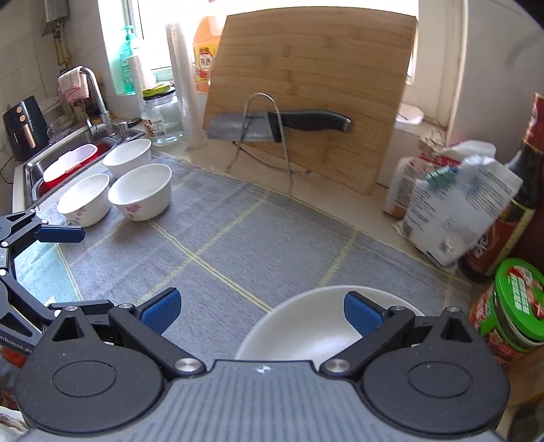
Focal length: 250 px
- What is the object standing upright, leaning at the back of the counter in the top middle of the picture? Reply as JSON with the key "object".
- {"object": "wooden cutting board"}
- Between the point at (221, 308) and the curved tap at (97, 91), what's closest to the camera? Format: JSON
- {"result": "point at (221, 308)"}
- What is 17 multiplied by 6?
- 17 multiplied by 6 is 102.
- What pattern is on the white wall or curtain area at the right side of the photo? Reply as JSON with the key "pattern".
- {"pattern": "floral"}
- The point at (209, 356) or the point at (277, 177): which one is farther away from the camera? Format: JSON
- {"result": "point at (277, 177)"}
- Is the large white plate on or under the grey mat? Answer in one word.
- On
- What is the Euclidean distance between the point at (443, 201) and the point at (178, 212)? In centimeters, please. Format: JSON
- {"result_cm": 36}
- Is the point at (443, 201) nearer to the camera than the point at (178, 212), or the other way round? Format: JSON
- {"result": "point at (443, 201)"}
